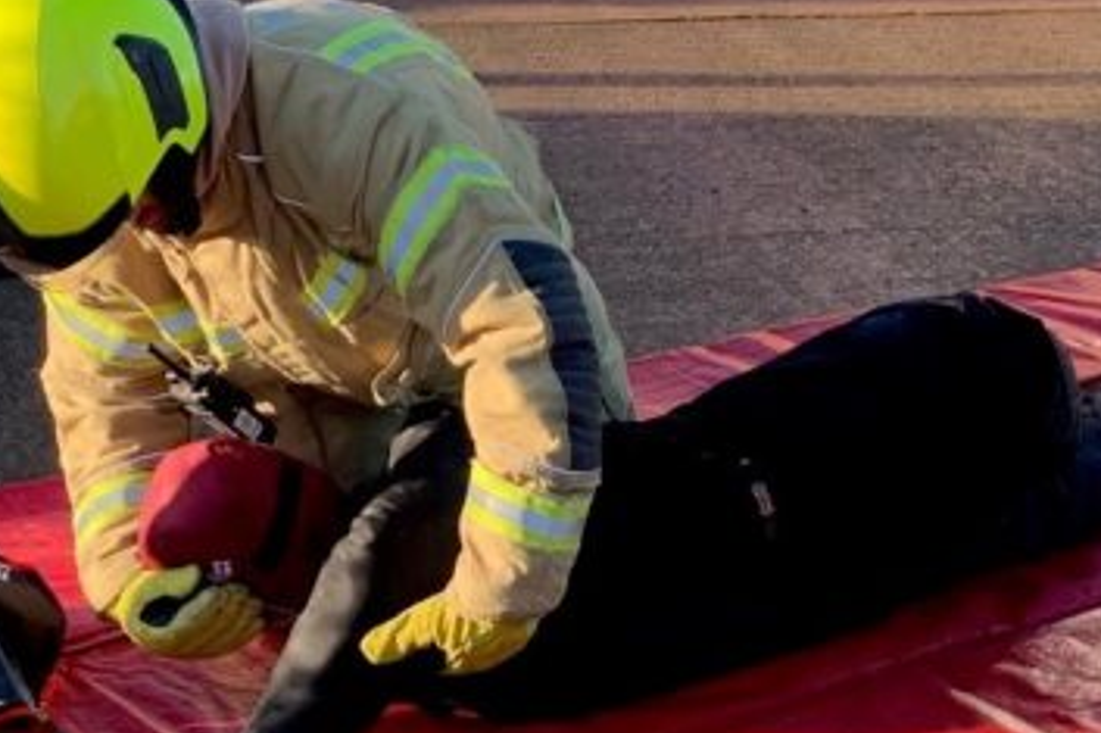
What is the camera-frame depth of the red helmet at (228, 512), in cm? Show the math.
Edge pixels: (148, 483), (331, 545)
Real size across the line of sight ≈ 25.0 cm
Size in the image = √((331 − 148)² + (545 − 483)²) = 193 px
Focal length ≈ 2190 px
Depth = focal length × real size / size in the image = 2190 × 25.0 / 193 = 283.7 cm
